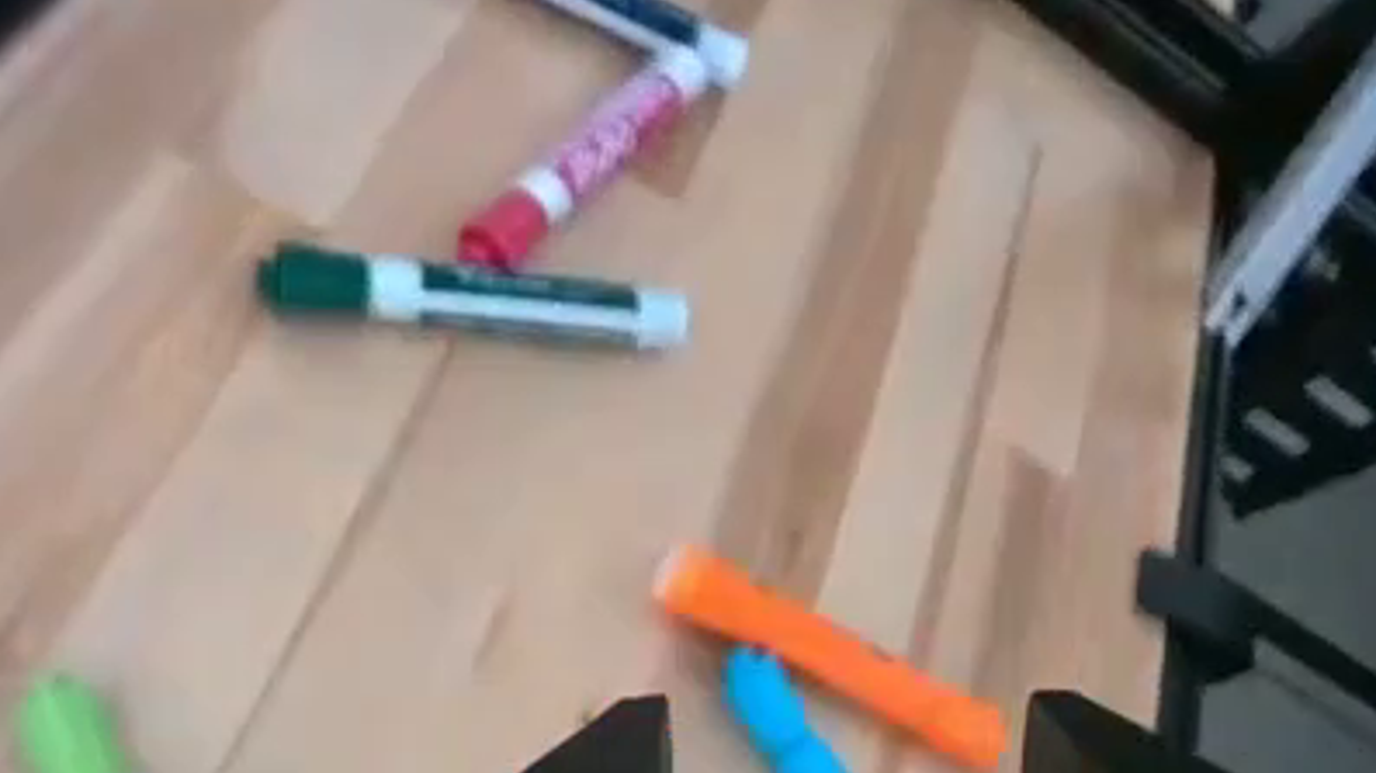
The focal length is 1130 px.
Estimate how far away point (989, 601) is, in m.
0.385
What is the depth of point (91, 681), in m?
0.251
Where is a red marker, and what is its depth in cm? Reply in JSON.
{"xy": [653, 98], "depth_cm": 36.7}
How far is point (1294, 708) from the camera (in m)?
1.701
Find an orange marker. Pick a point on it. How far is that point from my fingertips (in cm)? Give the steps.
Where the fingertips would meet: pixel (860, 752), depth ≈ 11.0 cm
Orange marker: pixel (705, 591), depth ≈ 31.7 cm
Ahead = object depth - fingertip depth = 31.7 - 11.0 = 20.7 cm
Right of the fingertips ≈ -2.4 cm
Down from the fingertips ≈ -0.9 cm
Total distance = √(ahead² + right² + down²) = √(20.7² + (-2.4)² + (-0.9)²) = 20.9 cm
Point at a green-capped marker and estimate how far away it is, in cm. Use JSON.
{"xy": [67, 733], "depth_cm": 23.2}
